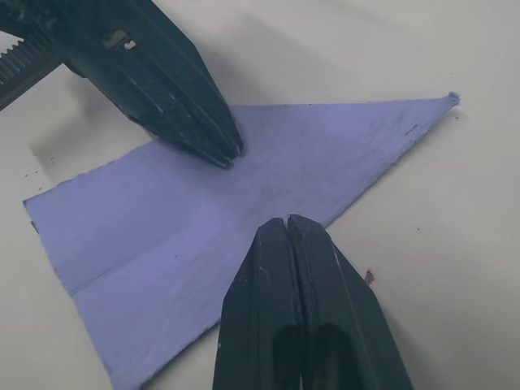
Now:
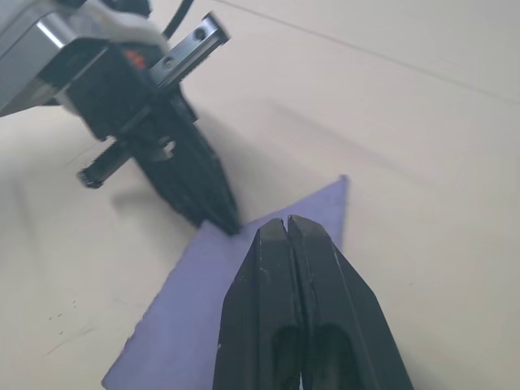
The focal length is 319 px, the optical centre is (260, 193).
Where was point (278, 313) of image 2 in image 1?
on the gripper
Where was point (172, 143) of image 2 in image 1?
moved
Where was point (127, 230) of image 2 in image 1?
hidden
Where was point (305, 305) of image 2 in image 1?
on the gripper
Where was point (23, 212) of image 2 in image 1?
out of view
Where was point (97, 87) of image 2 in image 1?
out of view
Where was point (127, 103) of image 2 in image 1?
out of view
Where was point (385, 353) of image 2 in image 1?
on the gripper
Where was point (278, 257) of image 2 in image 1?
on the gripper
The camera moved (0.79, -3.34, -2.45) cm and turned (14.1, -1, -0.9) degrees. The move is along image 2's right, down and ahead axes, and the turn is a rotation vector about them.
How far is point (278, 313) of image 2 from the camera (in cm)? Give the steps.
Same point in image 1: it moves with the camera, so can't triangulate
Depth ~ 5.9 cm
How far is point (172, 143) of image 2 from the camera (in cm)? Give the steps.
Same point in image 1: it moved, so can't triangulate
Depth ~ 16.2 cm
